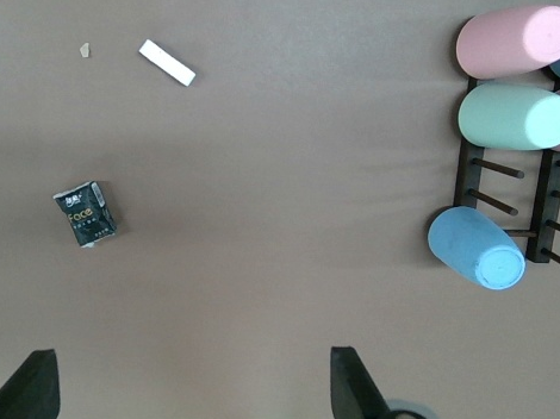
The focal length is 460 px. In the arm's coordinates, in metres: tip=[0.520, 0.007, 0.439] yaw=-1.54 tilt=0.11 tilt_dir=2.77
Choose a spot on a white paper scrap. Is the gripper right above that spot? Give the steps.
White paper scrap: at (166, 62)
Where the gripper would land: (228, 161)
Error right in the image ~ -0.073 m
Error up in the image ~ 0.123 m
Image right, in the arm's axes = (cos(yaw), sin(yaw)) = (cos(-1.54), sin(-1.54)) = (0.031, -1.000)
Image up, in the arm's axes = (-sin(yaw), cos(yaw)) = (1.000, 0.031)
Move = error right * image right + error up * image up = -0.073 * (0.031, -1.000) + 0.123 * (1.000, 0.031) = (0.121, 0.077) m
Target = tip + move = (0.520, 0.007) + (0.121, 0.077) = (0.641, 0.084) m
Length of the move = sqrt(0.121**2 + 0.077**2) = 0.143 m
Lined up (within 0.02 m)? 0.143 >= 0.02, so no
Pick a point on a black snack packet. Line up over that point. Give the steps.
Black snack packet: at (86, 214)
Where the gripper would land: (228, 161)
Error right in the image ~ -0.177 m
Error up in the image ~ -0.061 m
Image right, in the arm's axes = (cos(yaw), sin(yaw)) = (cos(-1.54), sin(-1.54)) = (0.031, -1.000)
Image up, in the arm's axes = (-sin(yaw), cos(yaw)) = (1.000, 0.031)
Move = error right * image right + error up * image up = -0.177 * (0.031, -1.000) + (-0.061) * (1.000, 0.031) = (-0.066, 0.175) m
Target = tip + move = (0.520, 0.007) + (-0.066, 0.175) = (0.454, 0.182) m
Length of the move = sqrt((-0.066)**2 + 0.175**2) = 0.187 m
Already lined up (within 0.02 m)? 0.187 >= 0.02, so no
